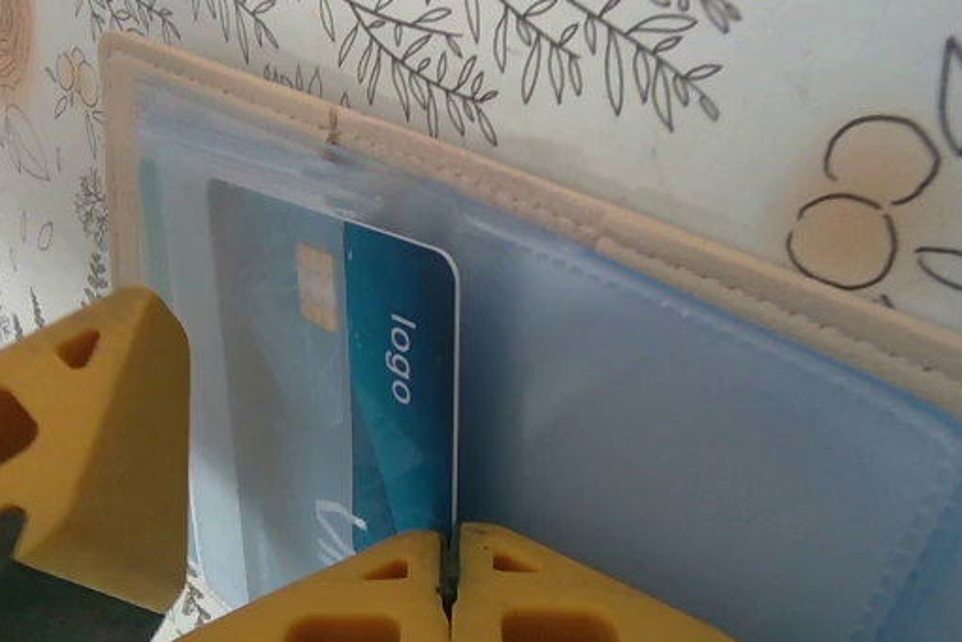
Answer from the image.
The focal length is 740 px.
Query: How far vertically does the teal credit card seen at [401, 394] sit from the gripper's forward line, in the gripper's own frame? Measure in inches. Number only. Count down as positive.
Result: -0.6
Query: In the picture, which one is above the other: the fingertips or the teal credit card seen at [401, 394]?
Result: the teal credit card seen at [401, 394]
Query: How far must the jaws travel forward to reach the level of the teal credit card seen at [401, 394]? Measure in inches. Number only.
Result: 0.6
